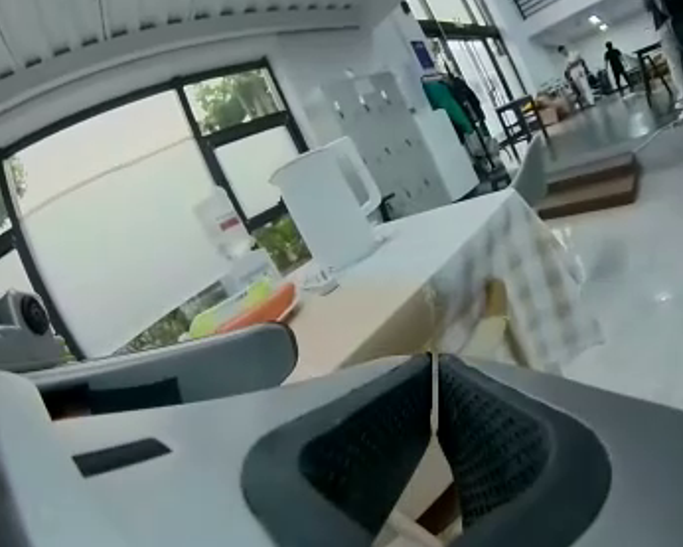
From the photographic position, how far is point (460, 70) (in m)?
3.709

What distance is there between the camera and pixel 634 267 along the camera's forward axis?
98.0cm

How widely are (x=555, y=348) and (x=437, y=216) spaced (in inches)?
15.10

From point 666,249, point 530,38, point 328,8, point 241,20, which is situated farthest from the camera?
point 530,38

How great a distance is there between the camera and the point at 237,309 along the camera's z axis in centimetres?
57.4

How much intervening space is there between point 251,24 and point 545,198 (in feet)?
10.396

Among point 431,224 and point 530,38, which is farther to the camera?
point 530,38

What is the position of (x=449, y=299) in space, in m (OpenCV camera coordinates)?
(0.132, 0.035, 0.360)

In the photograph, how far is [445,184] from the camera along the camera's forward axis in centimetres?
287.4

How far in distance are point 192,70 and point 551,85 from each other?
520.3 centimetres

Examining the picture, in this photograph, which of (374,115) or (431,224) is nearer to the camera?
(431,224)

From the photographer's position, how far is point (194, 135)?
257.0 cm

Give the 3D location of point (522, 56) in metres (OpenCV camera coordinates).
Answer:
(2.808, -3.607, 3.484)

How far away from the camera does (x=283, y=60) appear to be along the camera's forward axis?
8.756 ft

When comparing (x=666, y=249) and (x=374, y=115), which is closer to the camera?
(x=666, y=249)

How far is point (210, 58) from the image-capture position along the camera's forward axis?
243.9cm

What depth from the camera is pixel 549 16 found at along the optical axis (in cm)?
290.3

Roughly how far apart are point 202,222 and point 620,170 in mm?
3153

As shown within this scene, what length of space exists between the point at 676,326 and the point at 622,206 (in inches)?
48.60

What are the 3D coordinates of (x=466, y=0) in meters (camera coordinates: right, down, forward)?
(1.847, -4.695, 3.521)

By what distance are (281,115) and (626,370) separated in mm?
3340

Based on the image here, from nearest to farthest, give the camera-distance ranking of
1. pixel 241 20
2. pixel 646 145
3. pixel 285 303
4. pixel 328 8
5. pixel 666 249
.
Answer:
pixel 285 303
pixel 666 249
pixel 646 145
pixel 241 20
pixel 328 8

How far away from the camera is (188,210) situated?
2612 mm
